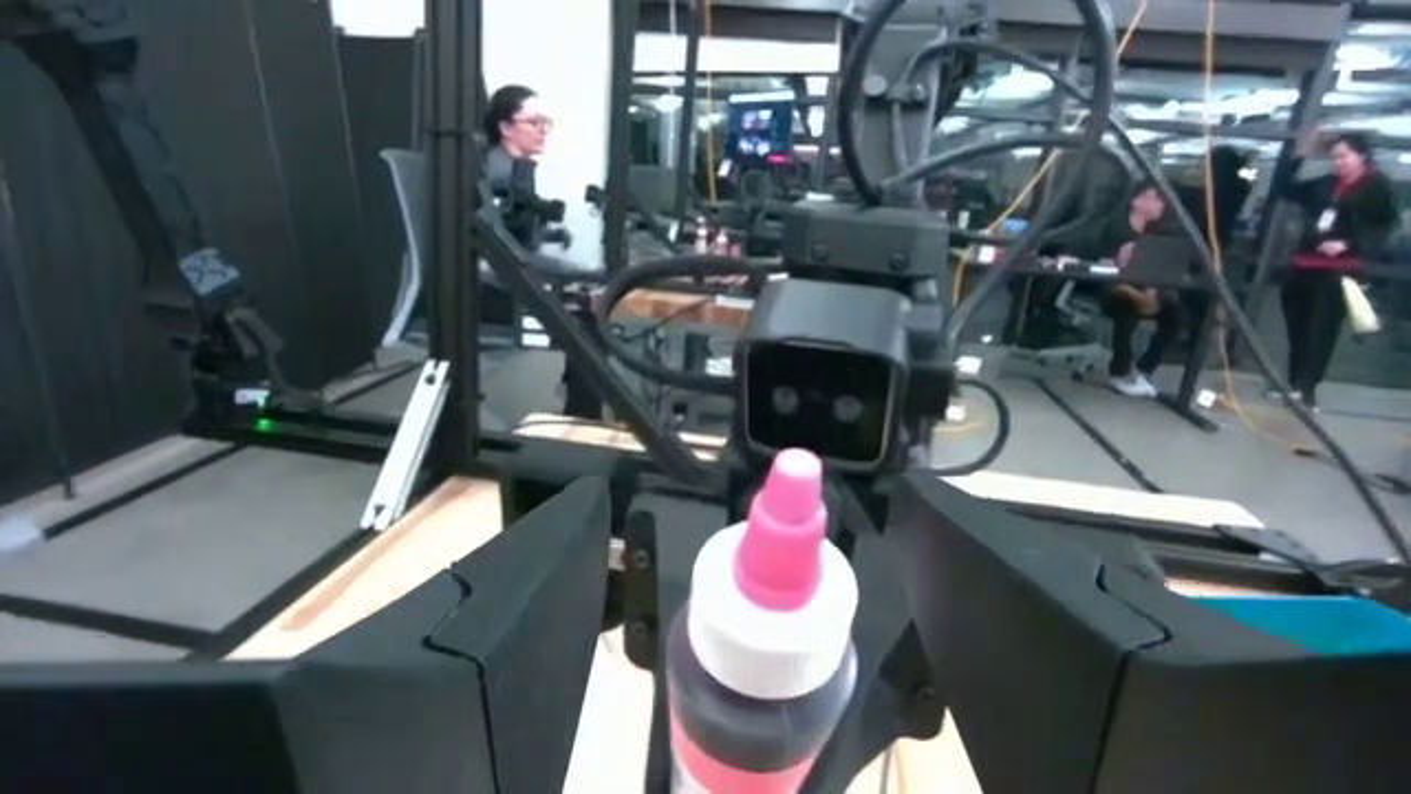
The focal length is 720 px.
If objects were handed over in order from the top of the image to the bottom, which of the bottle at 761,658 or the pink nozzle at 785,532 would be handed over last?
A: the bottle
B: the pink nozzle
A: the bottle
If each object's y is its pixel distance from the top edge of the image, which is farther from zero, the bottle at 761,658 or the pink nozzle at 785,532?
A: the pink nozzle
B: the bottle
B: the bottle
